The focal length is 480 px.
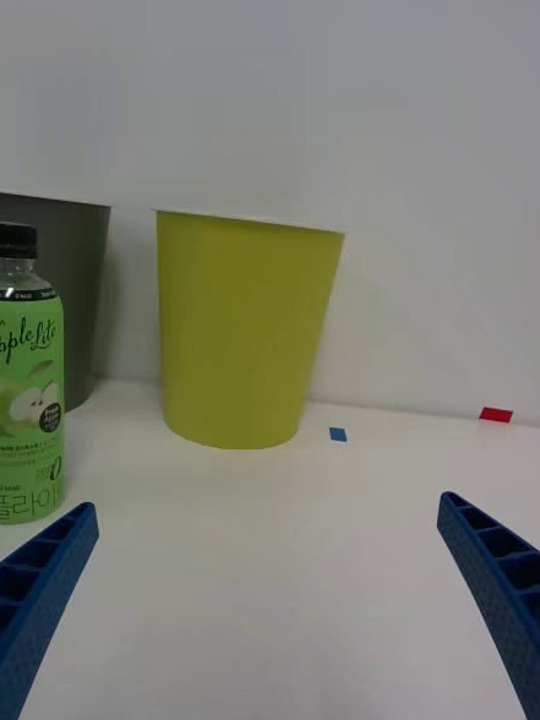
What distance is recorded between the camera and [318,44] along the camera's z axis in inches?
20.84

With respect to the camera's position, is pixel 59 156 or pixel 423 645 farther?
pixel 59 156

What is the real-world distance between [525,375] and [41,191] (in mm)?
670

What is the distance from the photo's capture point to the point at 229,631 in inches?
10.75

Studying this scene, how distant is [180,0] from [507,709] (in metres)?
0.67

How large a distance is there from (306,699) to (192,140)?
546 millimetres

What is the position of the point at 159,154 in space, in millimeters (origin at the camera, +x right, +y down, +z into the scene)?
(-129, -240, 565)

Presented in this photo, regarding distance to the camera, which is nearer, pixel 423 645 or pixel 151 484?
pixel 423 645

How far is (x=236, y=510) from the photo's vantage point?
39.2 centimetres

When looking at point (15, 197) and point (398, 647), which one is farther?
point (15, 197)

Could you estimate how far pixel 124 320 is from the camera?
2.071ft

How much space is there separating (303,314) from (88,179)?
318 millimetres

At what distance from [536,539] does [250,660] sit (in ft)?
0.92

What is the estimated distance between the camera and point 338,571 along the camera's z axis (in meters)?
0.34

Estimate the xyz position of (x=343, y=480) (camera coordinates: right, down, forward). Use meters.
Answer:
(0.071, 0.117, 0.462)

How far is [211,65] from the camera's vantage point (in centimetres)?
53.5

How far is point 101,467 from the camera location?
43.0 cm

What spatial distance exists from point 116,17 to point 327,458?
20.63 inches

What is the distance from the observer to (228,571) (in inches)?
12.63

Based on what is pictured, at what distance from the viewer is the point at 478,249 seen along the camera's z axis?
0.60 m

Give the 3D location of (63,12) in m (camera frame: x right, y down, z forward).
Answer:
(-0.222, -0.373, 0.520)

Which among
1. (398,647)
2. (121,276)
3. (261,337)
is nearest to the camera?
(398,647)

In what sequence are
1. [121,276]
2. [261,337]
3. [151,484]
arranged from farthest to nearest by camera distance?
[121,276] > [261,337] > [151,484]
